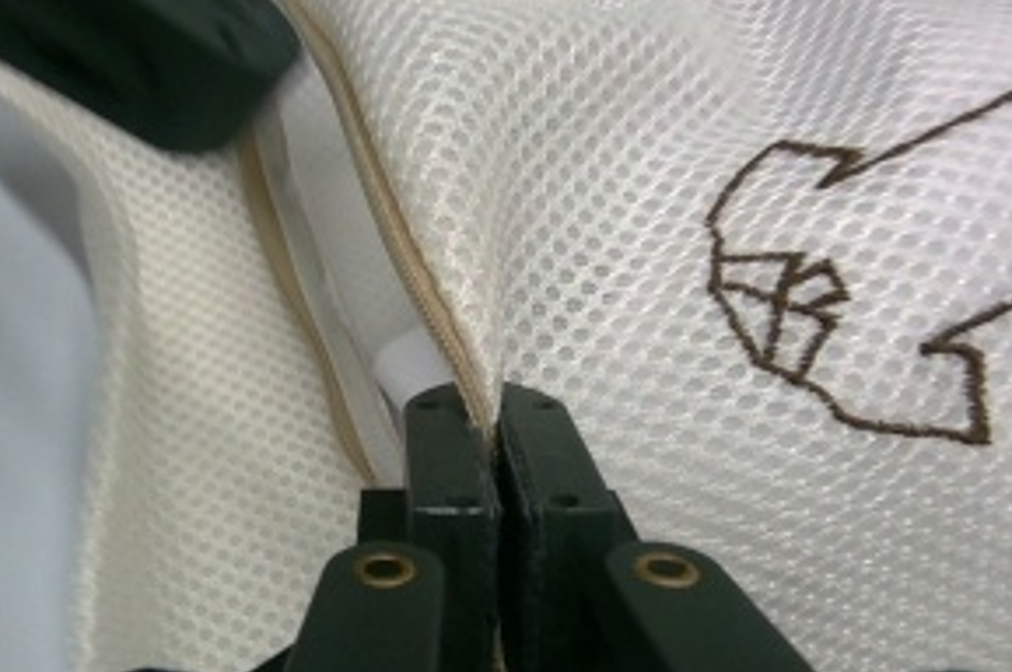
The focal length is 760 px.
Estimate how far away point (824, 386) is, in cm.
10.9
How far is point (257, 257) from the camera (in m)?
0.147
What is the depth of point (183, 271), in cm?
14.4
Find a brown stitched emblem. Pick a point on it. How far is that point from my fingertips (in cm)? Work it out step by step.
Where the fingertips would meet: pixel (472, 442), depth: about 11.2 cm
Brown stitched emblem: pixel (796, 288), depth: about 11.1 cm
Ahead = object depth - fingertip depth = 11.1 - 11.2 = -0.1 cm
Right of the fingertips: about 4.7 cm
Down from the fingertips: about -2.3 cm
Distance = sqrt(ahead^2 + right^2 + down^2) = sqrt((-0.1)^2 + 4.7^2 + (-2.3)^2) = 5.2 cm
